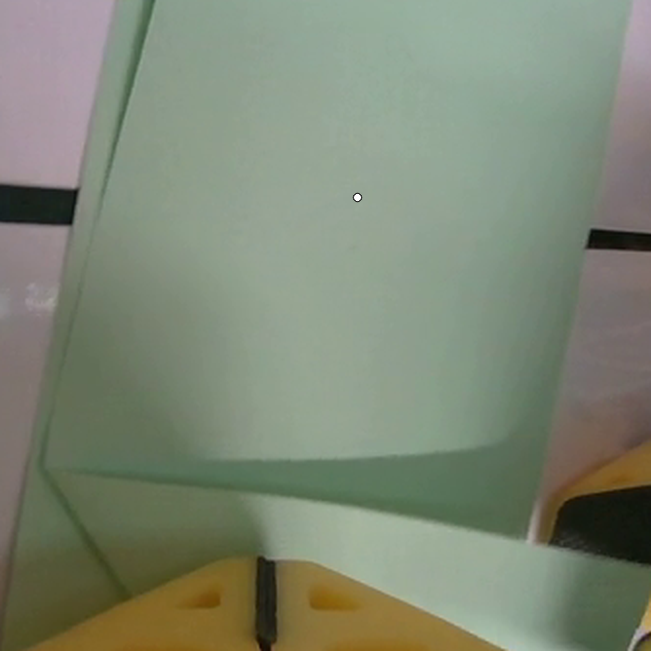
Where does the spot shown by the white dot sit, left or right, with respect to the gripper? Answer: right
